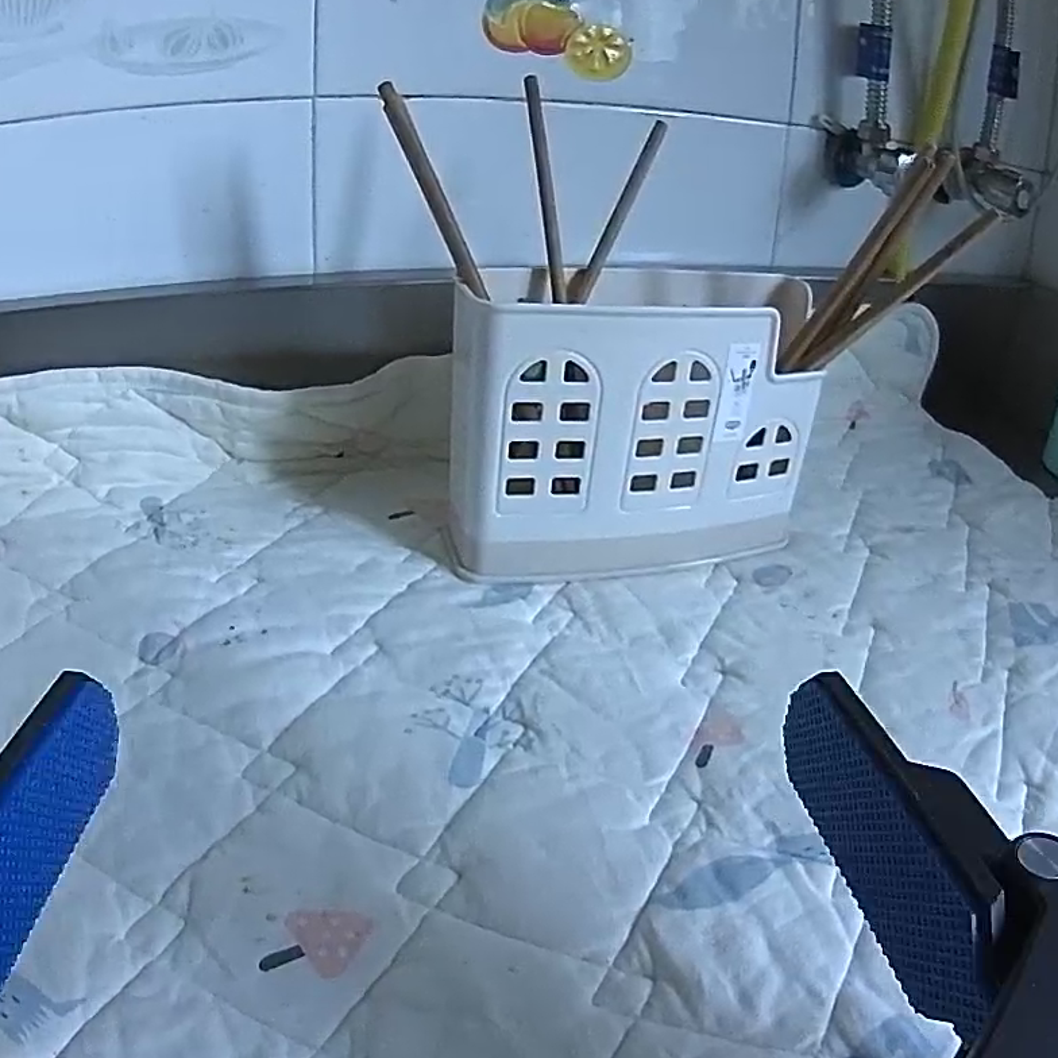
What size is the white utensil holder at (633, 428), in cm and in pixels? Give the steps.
True size ≈ 15.4 cm
Edge pixels: (636, 269), (636, 570)
Apparent size = 570 - 269 = 301 px
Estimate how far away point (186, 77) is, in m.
0.42
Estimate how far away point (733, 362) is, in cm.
37.6
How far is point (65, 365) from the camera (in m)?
0.45
